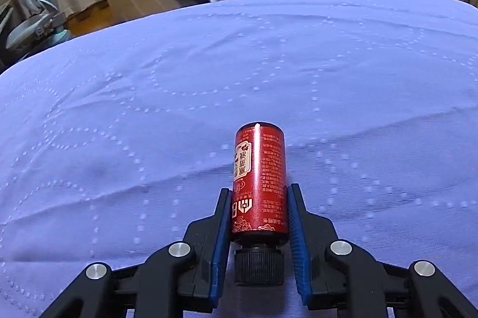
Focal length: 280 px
Could you tell me the width of the red bottle located at 258,186? 2.1 centimetres
